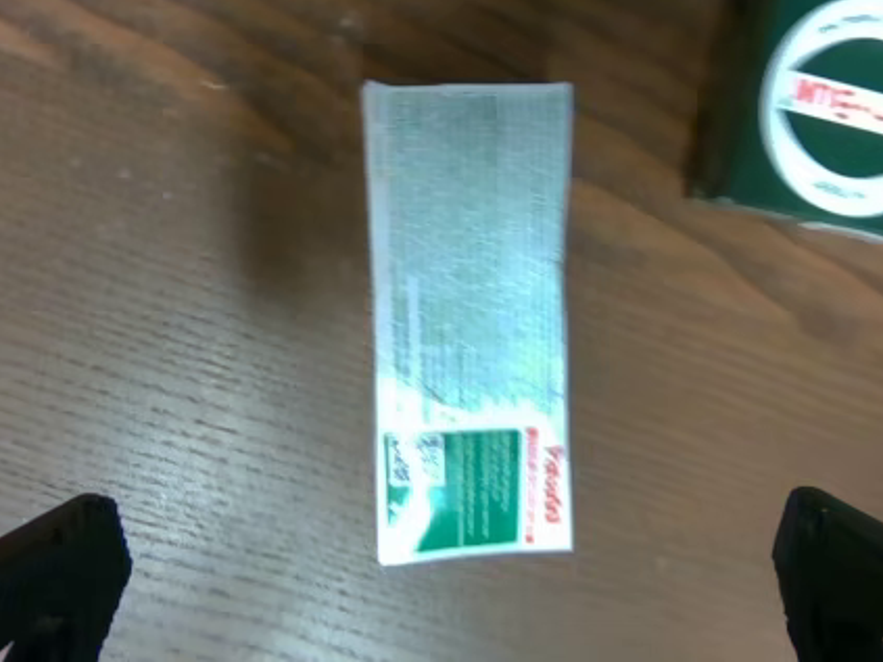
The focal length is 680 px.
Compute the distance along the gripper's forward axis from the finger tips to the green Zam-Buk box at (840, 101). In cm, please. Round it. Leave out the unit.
11
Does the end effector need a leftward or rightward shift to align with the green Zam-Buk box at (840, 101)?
right
